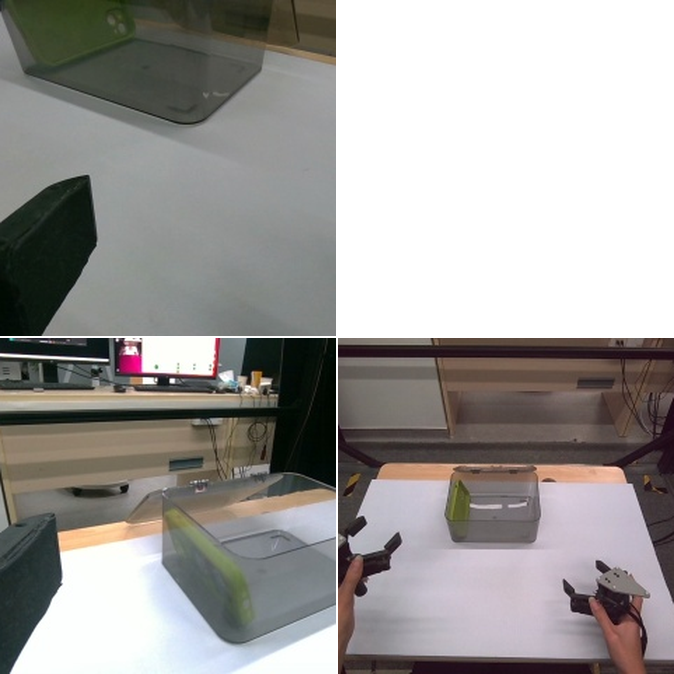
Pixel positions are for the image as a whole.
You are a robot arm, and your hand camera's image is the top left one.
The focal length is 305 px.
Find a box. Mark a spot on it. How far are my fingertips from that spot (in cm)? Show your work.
Where the fingertips would meet: at (230, 191), depth ≈ 11.2 cm
Box: at (142, 56), depth ≈ 23.1 cm
Ahead = object depth - fingertip depth = 23.1 - 11.2 = 11.9 cm
Right of the fingertips ≈ -5.8 cm
Down from the fingertips ≈ -9.4 cm
Straight-line distance = √(ahead² + right² + down²) = √(11.9² + (-5.8)² + (-9.4)²) = 16.2 cm
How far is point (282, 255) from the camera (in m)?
0.16
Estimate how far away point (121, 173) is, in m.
0.21
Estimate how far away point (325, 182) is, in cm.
20.5
